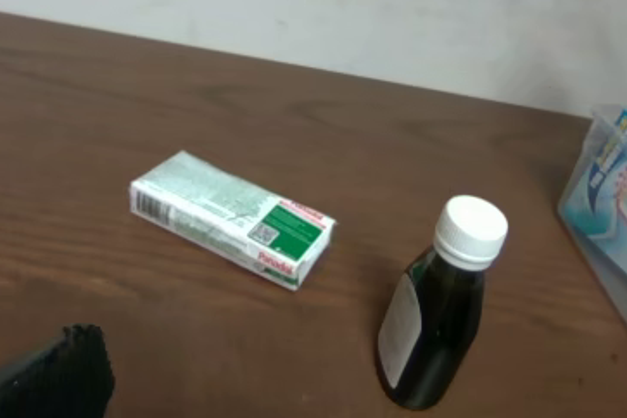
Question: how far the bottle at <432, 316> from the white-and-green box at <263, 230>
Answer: 5 inches

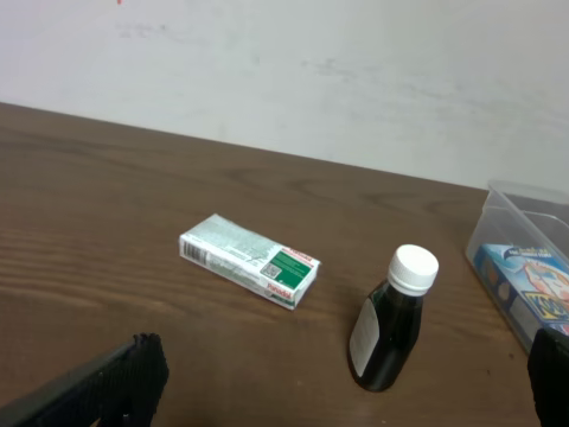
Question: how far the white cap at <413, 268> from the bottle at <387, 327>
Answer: 2 inches

